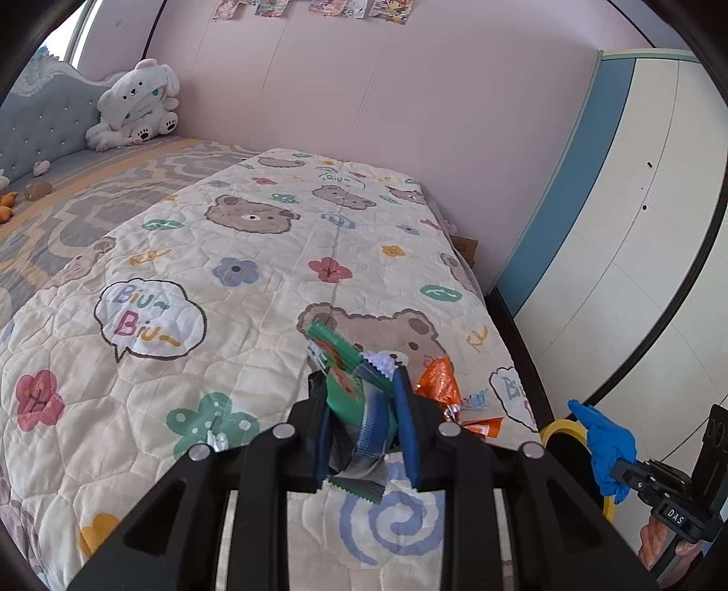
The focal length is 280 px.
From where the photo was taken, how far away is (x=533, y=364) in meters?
1.194

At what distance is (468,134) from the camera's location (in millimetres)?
1266

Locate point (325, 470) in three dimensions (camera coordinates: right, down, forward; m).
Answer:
(-0.012, 0.050, 0.076)

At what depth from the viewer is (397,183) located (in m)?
1.337

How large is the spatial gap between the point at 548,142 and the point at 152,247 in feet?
6.276

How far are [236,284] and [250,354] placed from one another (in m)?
0.141

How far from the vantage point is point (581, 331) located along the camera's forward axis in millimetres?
934

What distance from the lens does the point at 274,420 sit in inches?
10.22

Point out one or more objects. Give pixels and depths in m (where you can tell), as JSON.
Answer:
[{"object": "small blue wrapper", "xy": [476, 400], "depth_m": 0.352}, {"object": "bed quilt", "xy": [228, 318], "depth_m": 0.343}, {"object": "white wardrobe", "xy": [637, 250]}, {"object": "orange snack bag", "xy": [439, 387], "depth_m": 0.305}, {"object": "green snack wrapper", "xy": [348, 387], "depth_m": 0.105}]

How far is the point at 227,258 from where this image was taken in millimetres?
444

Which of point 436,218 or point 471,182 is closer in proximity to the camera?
point 436,218

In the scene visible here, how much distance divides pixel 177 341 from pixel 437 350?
0.365 m

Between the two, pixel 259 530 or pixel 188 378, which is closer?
pixel 259 530

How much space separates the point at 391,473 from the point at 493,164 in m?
1.661

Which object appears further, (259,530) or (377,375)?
(377,375)

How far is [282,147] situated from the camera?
1415 millimetres

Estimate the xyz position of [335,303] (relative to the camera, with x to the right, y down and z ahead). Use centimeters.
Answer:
(-4.6, -0.9, 44.1)

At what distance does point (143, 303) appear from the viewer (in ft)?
0.982
